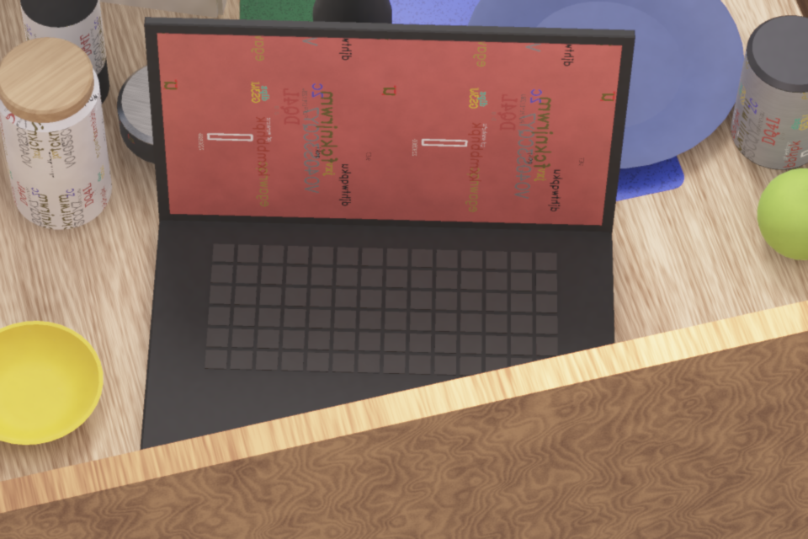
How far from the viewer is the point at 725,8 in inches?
87.83

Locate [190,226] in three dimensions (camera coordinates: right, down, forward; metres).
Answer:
(-0.164, -0.033, 2.114)

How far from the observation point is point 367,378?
204.2 centimetres

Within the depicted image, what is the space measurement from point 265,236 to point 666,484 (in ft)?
1.576

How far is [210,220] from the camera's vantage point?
2116 millimetres

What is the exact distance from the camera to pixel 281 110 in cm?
201.9

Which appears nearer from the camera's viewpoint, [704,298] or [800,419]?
[800,419]

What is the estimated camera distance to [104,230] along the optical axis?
6.972ft

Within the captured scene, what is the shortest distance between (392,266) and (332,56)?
0.651 ft

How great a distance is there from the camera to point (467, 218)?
2.108 m

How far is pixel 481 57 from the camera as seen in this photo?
197.2cm

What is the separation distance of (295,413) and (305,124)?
214mm

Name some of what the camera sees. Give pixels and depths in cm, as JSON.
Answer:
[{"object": "laptop", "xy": [373, 210], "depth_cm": 210.2}, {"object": "jar", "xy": [54, 133], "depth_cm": 201.3}]

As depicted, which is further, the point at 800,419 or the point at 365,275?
the point at 365,275

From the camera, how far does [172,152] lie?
2.056m

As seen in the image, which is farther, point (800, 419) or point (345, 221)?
point (345, 221)

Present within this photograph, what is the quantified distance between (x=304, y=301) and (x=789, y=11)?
490mm

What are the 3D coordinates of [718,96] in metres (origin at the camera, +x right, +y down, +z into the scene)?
(0.250, -0.138, 2.186)
